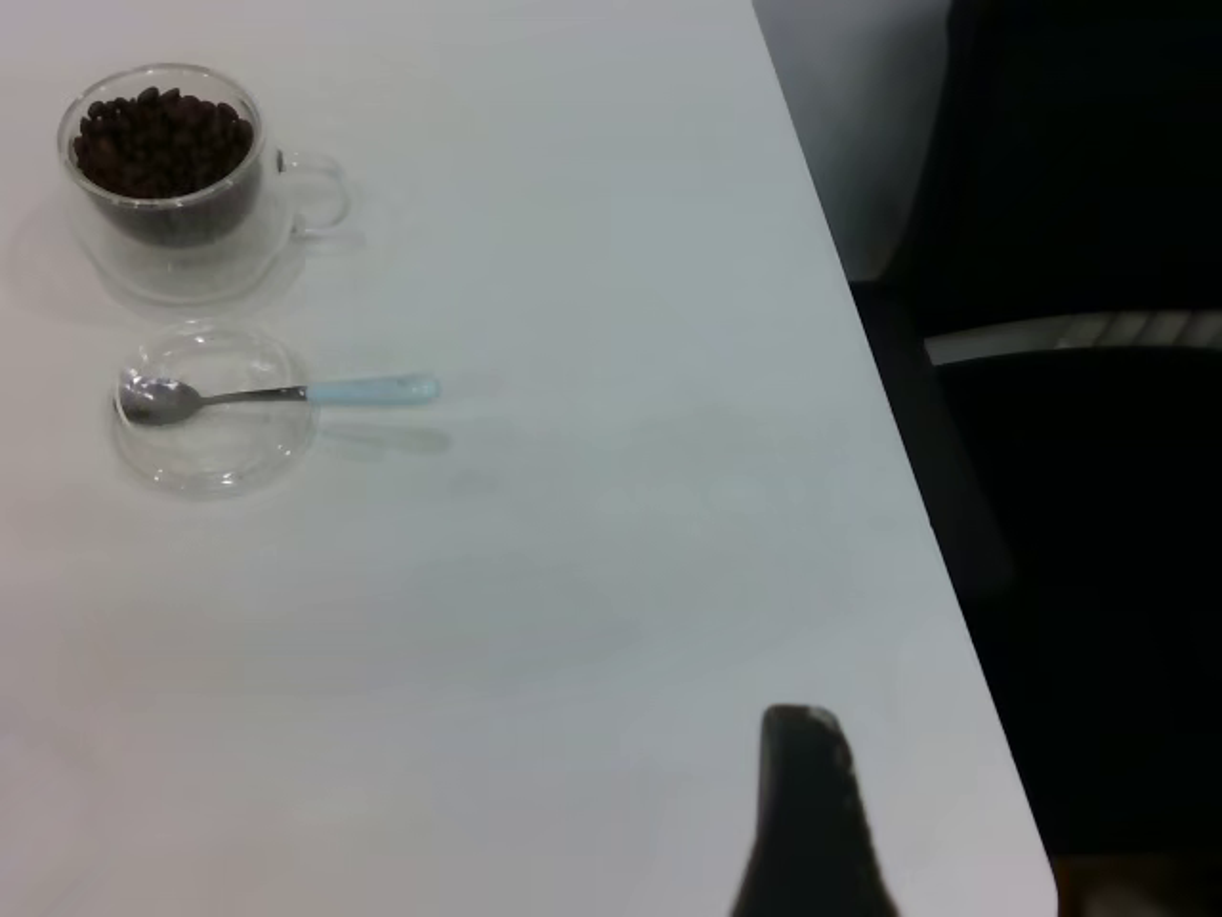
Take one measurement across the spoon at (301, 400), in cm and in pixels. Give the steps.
True size ~ 13.8 cm
Endpoints: (119, 400), (432, 400)
Size in the image = 432 - 119 = 313 px
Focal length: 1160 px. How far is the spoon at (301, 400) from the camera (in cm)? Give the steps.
Depth = focal length * true size / size in the image = 1160 * 13.8 / 313 = 51.1 cm
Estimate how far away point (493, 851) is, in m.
0.446
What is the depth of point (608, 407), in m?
0.556
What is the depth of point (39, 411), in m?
0.521
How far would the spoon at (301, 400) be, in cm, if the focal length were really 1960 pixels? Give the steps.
Depth = focal length * true size / size in the image = 1960 * 13.8 / 313 = 86.4 cm
